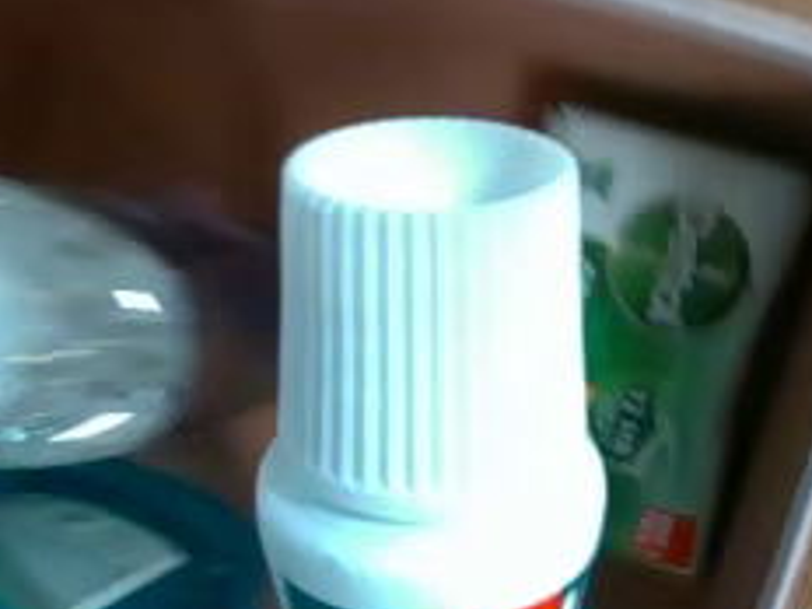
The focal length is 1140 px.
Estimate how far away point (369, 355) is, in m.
0.060
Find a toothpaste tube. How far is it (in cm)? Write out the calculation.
Position in the image: (432, 491)
Opposite edges: (264, 544), (593, 544)
Size in the image = 593 - 264 = 329 px
True size ~ 1.9 cm
Distance from the camera = focal length * true size / size in the image = 1140 * 1.9 / 329 = 6.6 cm
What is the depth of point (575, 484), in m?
0.064
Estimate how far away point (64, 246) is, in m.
0.174
